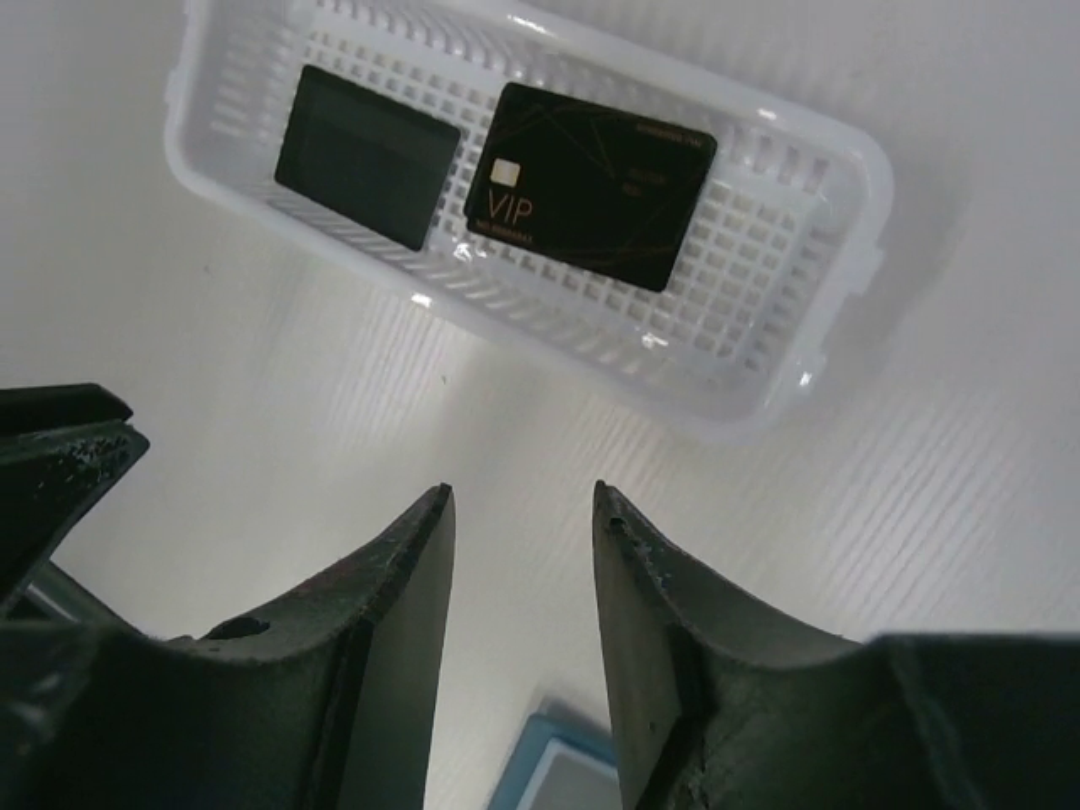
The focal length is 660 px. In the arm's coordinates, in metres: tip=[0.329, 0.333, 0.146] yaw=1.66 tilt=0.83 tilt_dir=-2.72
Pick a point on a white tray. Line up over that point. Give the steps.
White tray: at (714, 353)
Spot straight below the gripper: (631, 431)
Error right in the picture ≈ 0.032 m
Error up in the picture ≈ 0.032 m
Picture right, in the arm's axes = (cos(yaw), sin(yaw)) = (cos(1.66), sin(1.66)) = (-0.089, 0.996)
Picture up, in the arm's axes = (-sin(yaw), cos(yaw)) = (-0.996, -0.089)
Move = error right × picture right + error up × picture up = 0.032 × (-0.089, 0.996) + 0.032 × (-0.996, -0.089) = (-0.035, 0.029) m
New position = tip + move = (0.329, 0.333) + (-0.035, 0.029) = (0.294, 0.362) m
Distance to move = √((-0.035)² + 0.029²) = 0.045 m
Lined up already (within 0.02 m)? 0.045 ≥ 0.02, so no
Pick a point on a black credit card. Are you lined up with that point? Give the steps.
Black credit card: at (583, 184)
Spot straight below the gripper: (631, 431)
Error right in the picture ≈ -0.018 m
Error up in the picture ≈ 0.095 m
Picture right, in the arm's axes = (cos(yaw), sin(yaw)) = (cos(1.66), sin(1.66)) = (-0.089, 0.996)
Picture up, in the arm's axes = (-sin(yaw), cos(yaw)) = (-0.996, -0.089)
Move = error right × picture right + error up × picture up = -0.018 × (-0.089, 0.996) + 0.095 × (-0.996, -0.089) = (-0.093, -0.026) m
New position = tip + move = (0.329, 0.333) + (-0.093, -0.026) = (0.236, 0.307) m
Distance to move = √((-0.093)² + (-0.026)²) = 0.097 m
Lined up (within 0.02 m)? 0.097 ≥ 0.02, so no
